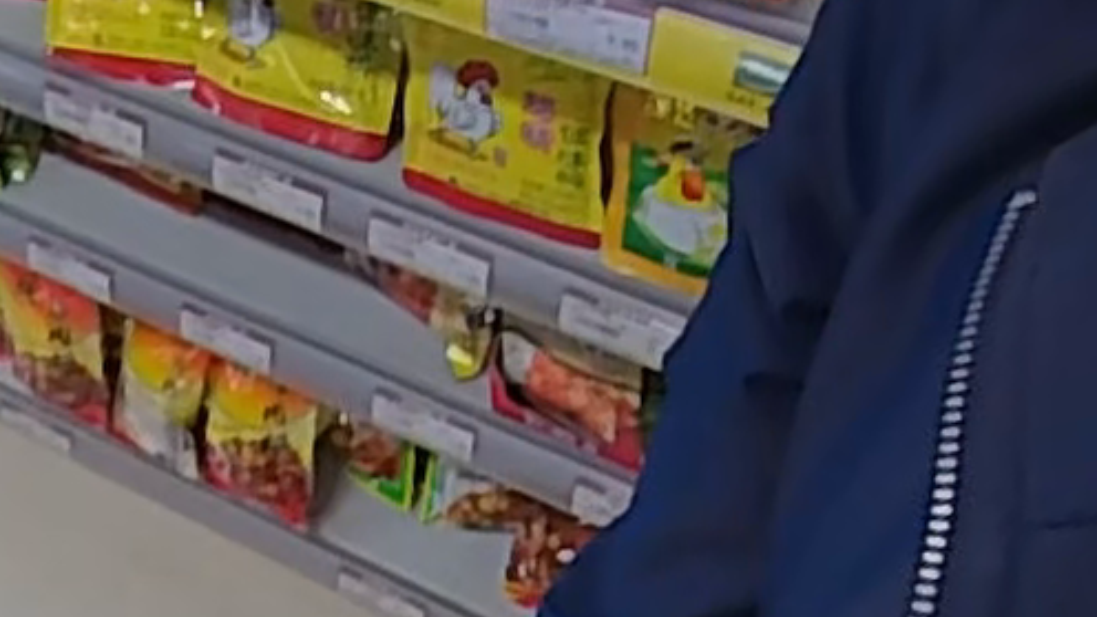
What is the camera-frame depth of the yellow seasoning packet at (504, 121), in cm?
99.6
